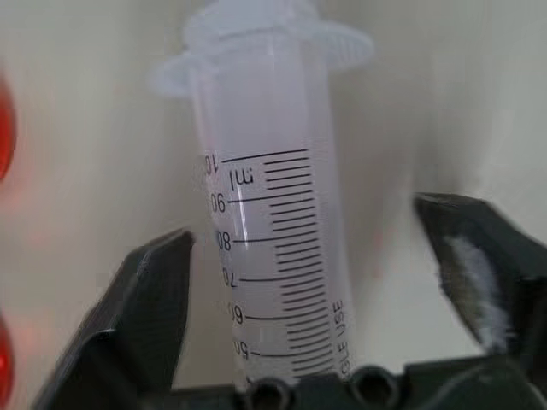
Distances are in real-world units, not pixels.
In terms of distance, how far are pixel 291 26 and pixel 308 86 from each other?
14 mm

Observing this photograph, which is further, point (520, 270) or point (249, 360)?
point (249, 360)

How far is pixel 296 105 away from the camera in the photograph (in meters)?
0.083

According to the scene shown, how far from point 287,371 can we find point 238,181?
51 mm

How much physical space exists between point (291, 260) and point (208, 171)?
0.106 ft

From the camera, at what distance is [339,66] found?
88 millimetres

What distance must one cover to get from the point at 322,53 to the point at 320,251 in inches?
2.09

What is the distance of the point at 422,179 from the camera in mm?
101

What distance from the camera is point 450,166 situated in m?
0.100

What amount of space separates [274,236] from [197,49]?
2.26 inches

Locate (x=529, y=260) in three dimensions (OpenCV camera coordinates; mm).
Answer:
(48, 10, 62)

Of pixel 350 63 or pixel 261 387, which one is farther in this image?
pixel 350 63

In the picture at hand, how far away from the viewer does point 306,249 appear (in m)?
0.081

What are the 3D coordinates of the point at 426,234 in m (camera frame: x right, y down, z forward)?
(0.044, 0.009, 0.094)

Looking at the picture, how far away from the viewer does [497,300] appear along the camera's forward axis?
67 millimetres

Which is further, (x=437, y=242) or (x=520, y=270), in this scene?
(x=437, y=242)

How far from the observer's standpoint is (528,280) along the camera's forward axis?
61 millimetres

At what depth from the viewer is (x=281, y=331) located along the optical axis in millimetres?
85

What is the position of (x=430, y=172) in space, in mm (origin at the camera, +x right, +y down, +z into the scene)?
(48, -10, 101)

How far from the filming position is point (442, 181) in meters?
0.101

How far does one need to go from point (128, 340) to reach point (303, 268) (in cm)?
4.1
